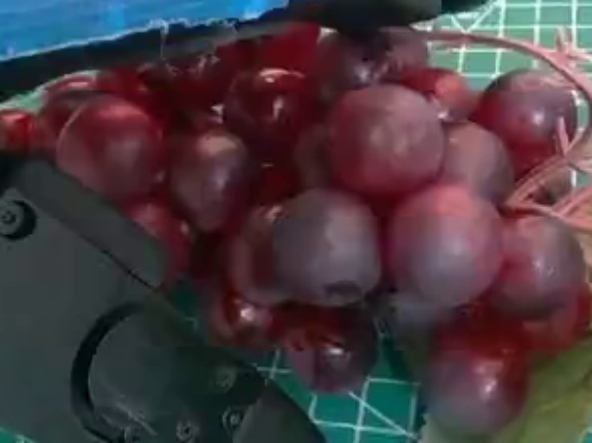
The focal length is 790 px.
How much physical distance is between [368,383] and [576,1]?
0.414 ft

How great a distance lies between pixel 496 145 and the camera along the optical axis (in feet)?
0.410

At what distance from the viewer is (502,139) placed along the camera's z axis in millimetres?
133

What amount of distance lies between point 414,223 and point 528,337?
0.100ft

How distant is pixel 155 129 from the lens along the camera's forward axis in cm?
13.2

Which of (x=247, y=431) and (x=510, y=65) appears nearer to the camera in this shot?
(x=247, y=431)

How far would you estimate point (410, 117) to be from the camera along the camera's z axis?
0.377ft

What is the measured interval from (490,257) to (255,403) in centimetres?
4.0

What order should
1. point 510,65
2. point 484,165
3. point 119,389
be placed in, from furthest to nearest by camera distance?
point 510,65
point 484,165
point 119,389

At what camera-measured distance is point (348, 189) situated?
11.8 cm

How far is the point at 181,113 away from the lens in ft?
0.463

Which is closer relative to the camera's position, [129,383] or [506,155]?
[129,383]

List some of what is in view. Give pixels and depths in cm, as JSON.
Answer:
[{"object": "pinkish stem", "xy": [570, 145], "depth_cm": 13.6}, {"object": "green leaf", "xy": [570, 385], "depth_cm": 13.0}]

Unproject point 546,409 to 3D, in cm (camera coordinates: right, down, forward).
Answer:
(4.1, 3.1, 13.0)

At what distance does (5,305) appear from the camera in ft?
0.267

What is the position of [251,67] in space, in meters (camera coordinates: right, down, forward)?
(-0.008, -0.028, 0.140)

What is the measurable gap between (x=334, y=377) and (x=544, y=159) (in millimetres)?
52

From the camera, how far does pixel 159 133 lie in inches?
5.21
